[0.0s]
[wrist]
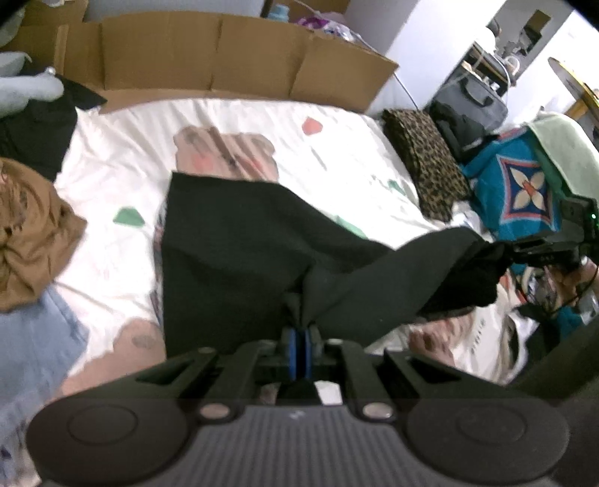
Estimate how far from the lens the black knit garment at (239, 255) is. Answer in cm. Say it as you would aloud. Thirty-eight centimetres
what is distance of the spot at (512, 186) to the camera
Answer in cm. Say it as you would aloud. Fifty-four centimetres
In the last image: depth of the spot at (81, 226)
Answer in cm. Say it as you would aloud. Thirty-one centimetres
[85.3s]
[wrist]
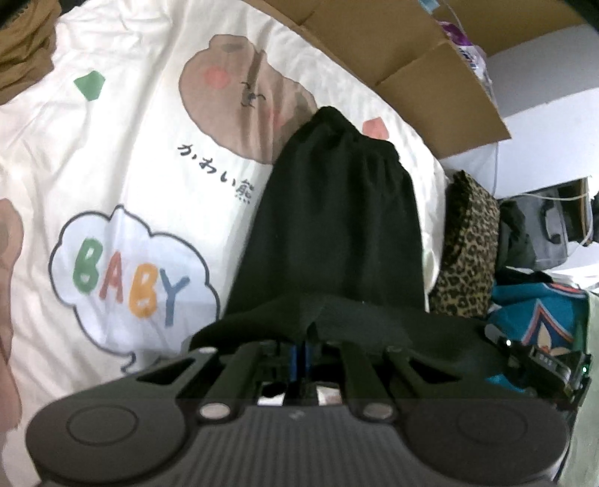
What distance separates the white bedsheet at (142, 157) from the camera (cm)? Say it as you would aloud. Twenty-two centimetres
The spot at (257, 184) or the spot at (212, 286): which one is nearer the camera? The spot at (212, 286)
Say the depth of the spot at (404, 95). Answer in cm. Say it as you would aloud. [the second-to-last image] Sixty-eight centimetres
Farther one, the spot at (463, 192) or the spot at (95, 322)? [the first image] The spot at (463, 192)
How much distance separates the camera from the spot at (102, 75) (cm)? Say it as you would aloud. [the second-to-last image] Forty-four centimetres
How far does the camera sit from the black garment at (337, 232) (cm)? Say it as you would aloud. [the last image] Thirty-three centimetres
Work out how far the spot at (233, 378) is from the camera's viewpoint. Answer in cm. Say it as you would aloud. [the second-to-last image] Seven centimetres
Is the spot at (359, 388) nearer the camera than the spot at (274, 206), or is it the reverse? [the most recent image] The spot at (359, 388)
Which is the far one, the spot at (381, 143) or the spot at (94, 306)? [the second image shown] The spot at (381, 143)
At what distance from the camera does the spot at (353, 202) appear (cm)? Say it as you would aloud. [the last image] Thirty-four centimetres
